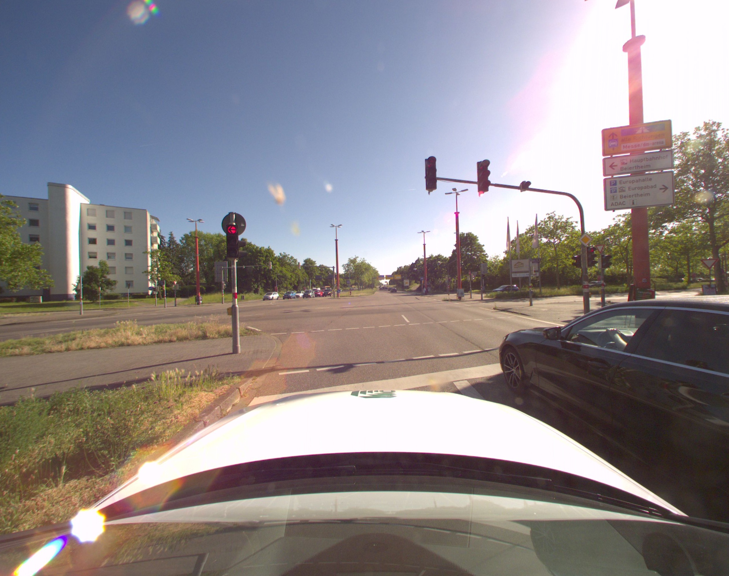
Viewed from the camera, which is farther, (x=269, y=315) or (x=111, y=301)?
(x=111, y=301)

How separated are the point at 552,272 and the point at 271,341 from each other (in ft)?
269

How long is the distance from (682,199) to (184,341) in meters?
41.5

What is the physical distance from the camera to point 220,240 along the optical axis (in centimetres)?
7790

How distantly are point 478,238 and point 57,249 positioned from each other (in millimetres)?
83559

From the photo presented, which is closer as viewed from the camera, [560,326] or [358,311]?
[560,326]

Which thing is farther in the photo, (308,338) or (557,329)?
(308,338)

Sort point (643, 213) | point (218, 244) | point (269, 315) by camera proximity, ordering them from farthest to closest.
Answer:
point (218, 244), point (643, 213), point (269, 315)

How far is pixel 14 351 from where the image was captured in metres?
7.82

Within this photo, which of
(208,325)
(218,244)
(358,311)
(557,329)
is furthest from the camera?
(218,244)

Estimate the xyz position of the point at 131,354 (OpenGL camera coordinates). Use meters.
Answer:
(-6.19, -1.74, -7.08)

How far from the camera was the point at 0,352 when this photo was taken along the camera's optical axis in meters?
7.69

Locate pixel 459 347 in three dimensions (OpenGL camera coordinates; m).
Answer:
(2.28, -1.54, -6.93)

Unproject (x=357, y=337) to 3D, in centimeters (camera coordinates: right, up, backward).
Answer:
(-38, -164, -888)

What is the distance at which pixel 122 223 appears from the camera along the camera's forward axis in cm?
5505

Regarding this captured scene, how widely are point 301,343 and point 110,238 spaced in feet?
225

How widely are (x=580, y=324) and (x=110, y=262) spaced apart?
74226 millimetres

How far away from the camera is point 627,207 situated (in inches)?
378

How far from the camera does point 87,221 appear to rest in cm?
5246

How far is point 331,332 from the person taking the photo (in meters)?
9.77

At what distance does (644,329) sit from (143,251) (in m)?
73.8

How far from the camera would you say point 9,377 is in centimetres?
542

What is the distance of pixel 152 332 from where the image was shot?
9.56m
